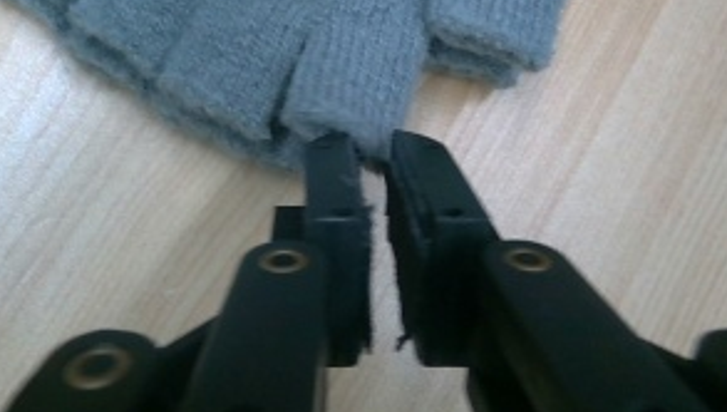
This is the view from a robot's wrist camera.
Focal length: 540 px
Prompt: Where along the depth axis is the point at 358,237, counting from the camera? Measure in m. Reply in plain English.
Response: In camera coordinates, the point at 358,237 has a depth of 0.079 m.

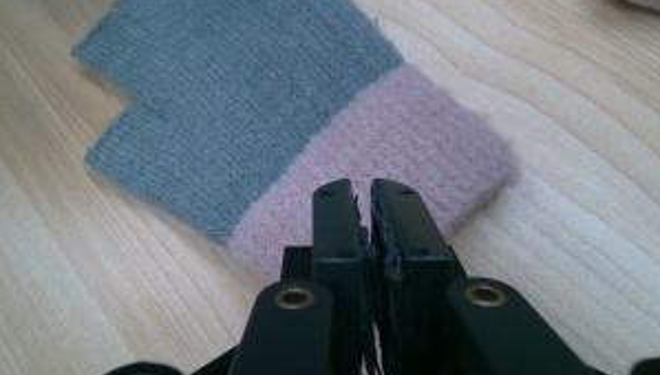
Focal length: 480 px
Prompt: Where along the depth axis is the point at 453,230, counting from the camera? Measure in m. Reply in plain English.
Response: In camera coordinates, the point at 453,230 has a depth of 0.148 m.

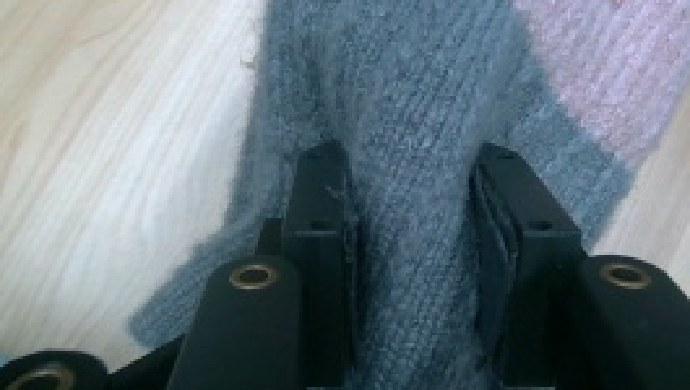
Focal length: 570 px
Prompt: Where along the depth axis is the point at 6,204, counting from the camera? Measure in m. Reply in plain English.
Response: In camera coordinates, the point at 6,204 has a depth of 0.245 m.

